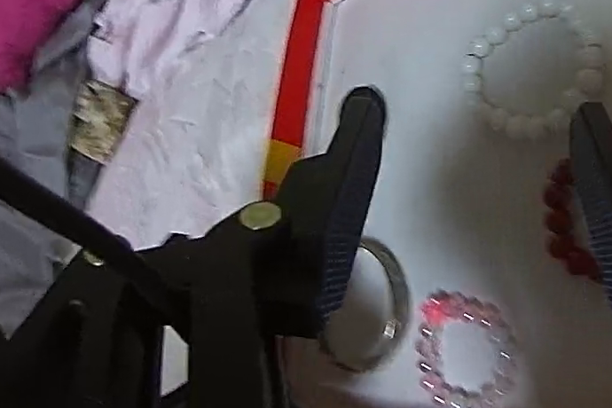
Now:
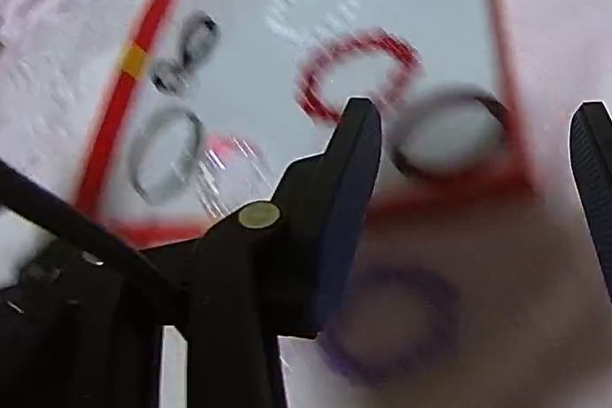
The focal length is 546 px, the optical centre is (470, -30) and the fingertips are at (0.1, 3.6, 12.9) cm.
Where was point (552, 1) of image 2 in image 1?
out of view
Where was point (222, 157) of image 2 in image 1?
[441, 323]
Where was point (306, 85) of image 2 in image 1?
[554, 217]
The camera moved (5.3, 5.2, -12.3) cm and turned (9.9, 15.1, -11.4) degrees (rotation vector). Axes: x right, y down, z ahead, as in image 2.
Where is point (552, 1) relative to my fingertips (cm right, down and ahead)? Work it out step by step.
Match in image 1: out of view, so can't triangulate
Depth ≈ 28.8 cm
Right of the camera = (x - centre x) × depth / focal length = (552 - 470) × 28.8 / 546 = 4.3 cm
Down from the camera = (y - centre y) × depth / focal length = (1 - (-30)) × 28.8 / 546 = 1.6 cm
Offset = (right, down, depth) - fingertips = (4.3, 1.6, 28.8) - (0.1, 3.6, 12.9) = (4.2, -2.0, 15.9) cm
Between the fingers? no
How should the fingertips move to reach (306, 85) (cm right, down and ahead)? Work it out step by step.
Match in image 1: (554, 217)
Lens distortion: noticeable, but triangulation still works here
With the camera's turn undone = (554, 217) rotated by (-9.9, -15.1, 11.4) degrees = (345, 342)
Disparity in y = 342 - 85 = 257 px
Pixels from centre = 342 - (-30) = 372 px
Depth = (focal length × move down - pixels from centre × move ahead) / disparity = (546 × 5.2 - 372 × (-12.3)) / 257 = (2839.2 - (-4575.6)) / 257 = 7414.8 / 257 = 28.9 cm
Right of the camera ≈ -9.1 cm
Down from the camera ≈ 6.4 cm
Offset = (right, down, depth) - fingertips = (-9.1, 6.4, 28.9) - (0.1, 3.6, 12.9) = (-9.2, 2.8, 16.0) cm
Between the fingers? no
